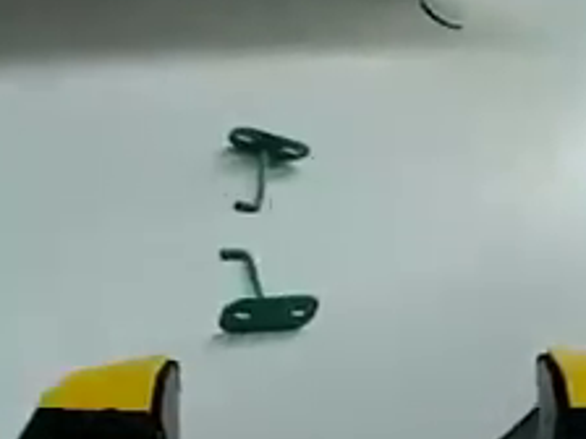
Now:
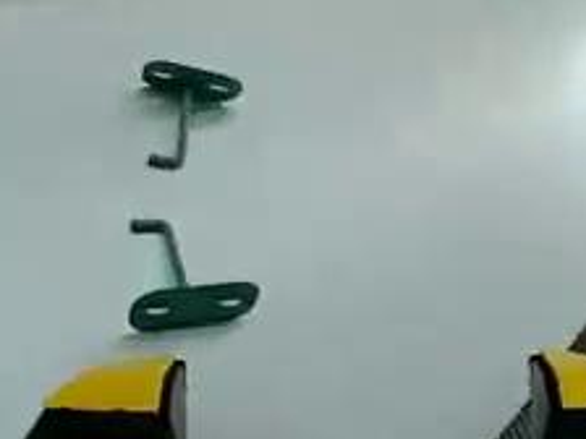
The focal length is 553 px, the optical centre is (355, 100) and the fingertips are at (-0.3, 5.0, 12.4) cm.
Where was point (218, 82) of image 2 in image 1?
[289, 145]
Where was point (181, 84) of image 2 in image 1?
[260, 147]
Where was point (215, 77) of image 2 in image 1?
[287, 141]
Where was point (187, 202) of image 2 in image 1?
[266, 237]
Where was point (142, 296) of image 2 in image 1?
[230, 303]
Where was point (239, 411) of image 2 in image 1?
[300, 397]
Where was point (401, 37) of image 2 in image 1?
[443, 110]
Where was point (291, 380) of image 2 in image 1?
[343, 376]
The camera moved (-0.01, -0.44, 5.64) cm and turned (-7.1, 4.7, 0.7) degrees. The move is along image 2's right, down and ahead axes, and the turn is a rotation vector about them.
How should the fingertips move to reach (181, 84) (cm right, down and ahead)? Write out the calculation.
In image 1: (260, 147)
Lens distortion: too large to triangulate
Estimated depth ≈ 23.0 cm
Right of the camera ≈ -7.5 cm
Down from the camera ≈ -0.7 cm
From the fingertips = (right, down, depth) − fingertips = (-7.5, -0.7, 23.0) − (-0.3, 5.0, 12.4) = (-7.2, -5.7, 10.6) cm
Between the fingers? no
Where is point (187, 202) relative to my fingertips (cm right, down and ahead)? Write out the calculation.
In image 1: (266, 237)
Lens distortion: small
With the camera's turn undone = (266, 237) rotated by (7.1, -4.7, -0.7) degrees = (223, 169)
Parallax in x = 223 − 187 = 36 px
Pixels from centre = 223 − 355 = -132 px
Depth = (focal length × move right − pixels from centre × move ahead) ÷ parallax = (553 × (-0.01) − (-132) × 5.64) ÷ 36 = (-5.53 − (-744.48)) ÷ 36 = 738.95 ÷ 36 = 20.5 cm
Right of the camera ≈ -6.5 cm
Down from the camera ≈ 4.0 cm
From the fingertips = (right, down, depth) − fingertips = (-6.5, 4.0, 20.5) − (-0.3, 5.0, 12.4) = (-6.2, -1.0, 8.1) cm
Between the fingers? no
